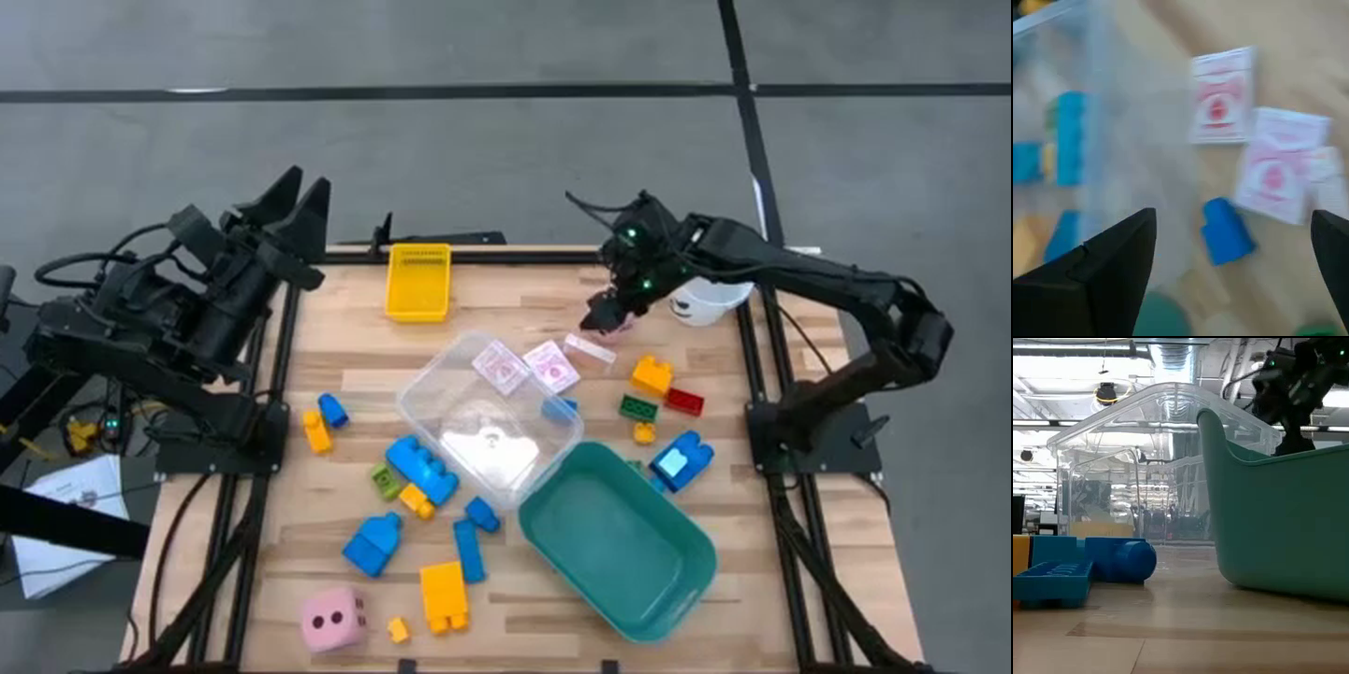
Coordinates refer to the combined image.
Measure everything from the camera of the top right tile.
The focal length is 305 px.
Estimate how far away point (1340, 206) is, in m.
0.193
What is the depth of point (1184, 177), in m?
0.341
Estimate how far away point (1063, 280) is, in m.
0.057
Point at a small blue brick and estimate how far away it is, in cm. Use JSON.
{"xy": [1226, 229], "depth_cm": 27.7}
